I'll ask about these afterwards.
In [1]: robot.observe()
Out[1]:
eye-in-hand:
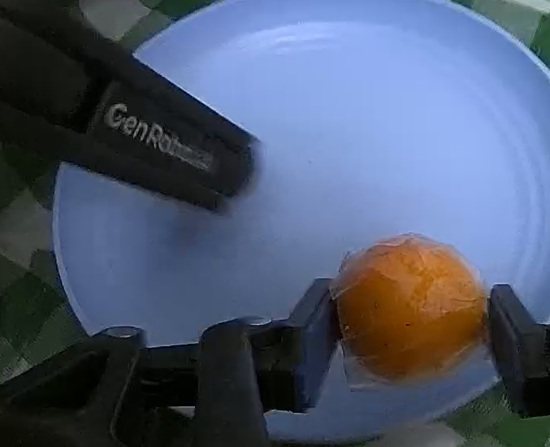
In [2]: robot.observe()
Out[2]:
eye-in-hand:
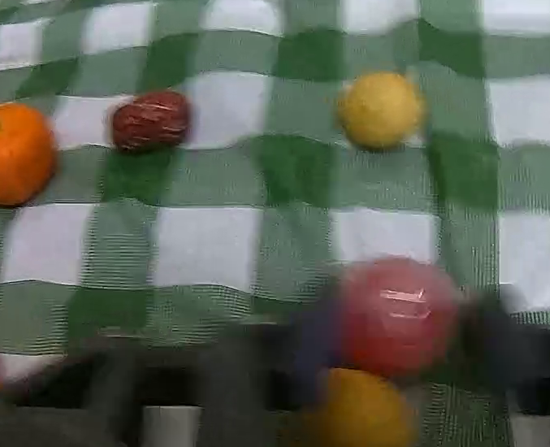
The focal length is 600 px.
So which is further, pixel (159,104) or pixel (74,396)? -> Pixel (159,104)
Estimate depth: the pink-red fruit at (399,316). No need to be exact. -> 138 mm
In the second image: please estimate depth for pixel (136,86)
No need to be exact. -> 233 mm
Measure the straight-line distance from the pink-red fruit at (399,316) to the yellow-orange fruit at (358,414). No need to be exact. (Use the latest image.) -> 25 mm
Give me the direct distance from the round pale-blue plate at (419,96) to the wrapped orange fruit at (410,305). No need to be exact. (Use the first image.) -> 140 mm
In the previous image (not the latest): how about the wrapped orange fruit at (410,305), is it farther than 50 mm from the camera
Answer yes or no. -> Yes
